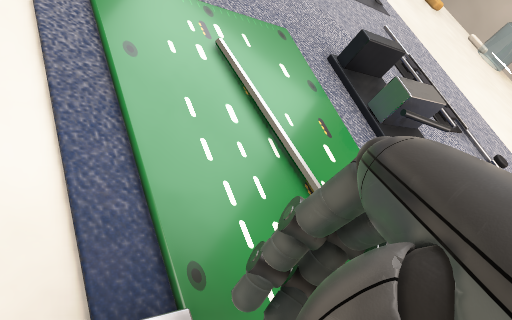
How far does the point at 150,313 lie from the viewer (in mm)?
247

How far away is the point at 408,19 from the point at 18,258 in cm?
121.8

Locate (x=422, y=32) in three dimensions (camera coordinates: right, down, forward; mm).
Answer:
(489, -375, 1188)

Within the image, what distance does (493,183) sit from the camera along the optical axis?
87mm

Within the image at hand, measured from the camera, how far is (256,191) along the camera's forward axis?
0.354 metres

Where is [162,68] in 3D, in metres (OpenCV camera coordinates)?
(-0.089, -0.087, 0.386)

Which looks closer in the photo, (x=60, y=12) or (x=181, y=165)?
(x=181, y=165)

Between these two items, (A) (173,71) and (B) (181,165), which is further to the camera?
(A) (173,71)

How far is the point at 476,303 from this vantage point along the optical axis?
0.069m

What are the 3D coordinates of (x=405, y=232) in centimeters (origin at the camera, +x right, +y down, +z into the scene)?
(3.6, 1.7, 9.7)

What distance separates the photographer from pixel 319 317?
0.093 metres

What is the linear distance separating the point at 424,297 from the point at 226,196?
0.847 feet

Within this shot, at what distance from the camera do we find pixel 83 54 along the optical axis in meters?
0.351

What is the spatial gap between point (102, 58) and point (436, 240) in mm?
344

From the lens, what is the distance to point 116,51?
36.4 cm

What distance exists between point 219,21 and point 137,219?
313 millimetres

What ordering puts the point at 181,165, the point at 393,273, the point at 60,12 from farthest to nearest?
the point at 60,12 > the point at 181,165 > the point at 393,273

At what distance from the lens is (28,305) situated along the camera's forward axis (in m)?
0.220

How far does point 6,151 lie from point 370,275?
0.858ft

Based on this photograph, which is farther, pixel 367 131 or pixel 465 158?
pixel 367 131

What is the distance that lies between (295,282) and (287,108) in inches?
11.55

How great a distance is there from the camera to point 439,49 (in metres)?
1.175

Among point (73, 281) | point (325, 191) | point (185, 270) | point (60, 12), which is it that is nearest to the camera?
point (325, 191)
